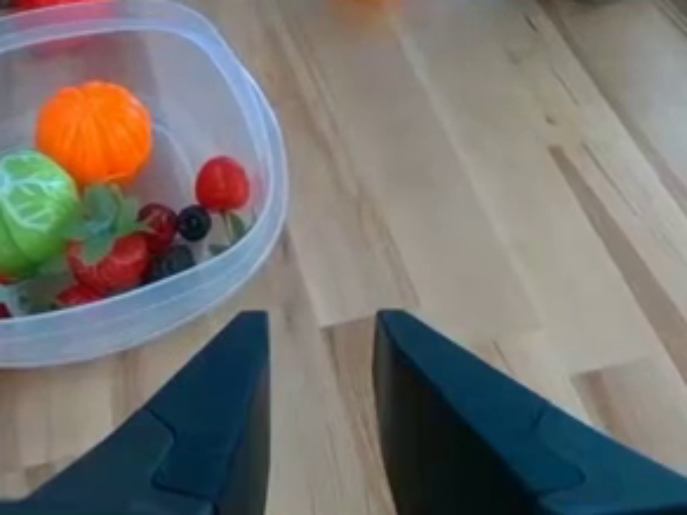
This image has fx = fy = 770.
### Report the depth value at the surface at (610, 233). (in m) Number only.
0.362

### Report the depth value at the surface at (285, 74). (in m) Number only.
0.403

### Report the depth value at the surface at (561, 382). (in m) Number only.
0.317

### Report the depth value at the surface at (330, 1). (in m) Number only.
0.441

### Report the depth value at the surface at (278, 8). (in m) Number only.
0.433

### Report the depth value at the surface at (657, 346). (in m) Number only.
0.331

